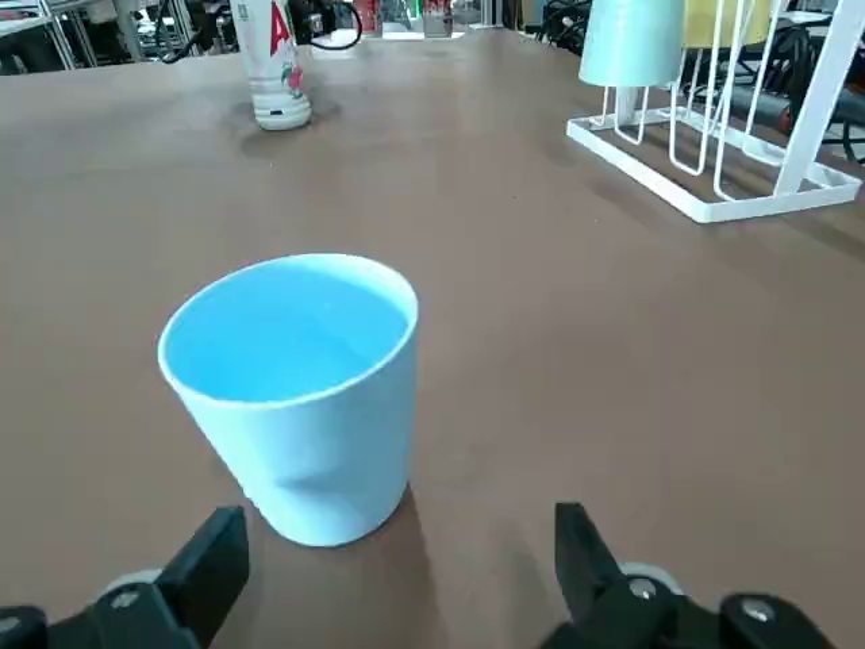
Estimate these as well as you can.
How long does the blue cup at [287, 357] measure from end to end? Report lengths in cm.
Around 9.9 centimeters, longest side.
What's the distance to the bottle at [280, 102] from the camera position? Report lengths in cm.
58.3 centimeters, roughly.
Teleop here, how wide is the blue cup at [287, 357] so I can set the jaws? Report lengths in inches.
Something like 2.7 inches.
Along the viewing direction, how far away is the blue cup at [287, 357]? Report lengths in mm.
Close to 201 millimeters.
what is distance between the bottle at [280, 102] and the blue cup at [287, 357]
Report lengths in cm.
Roughly 47.8 centimeters in a straight line.
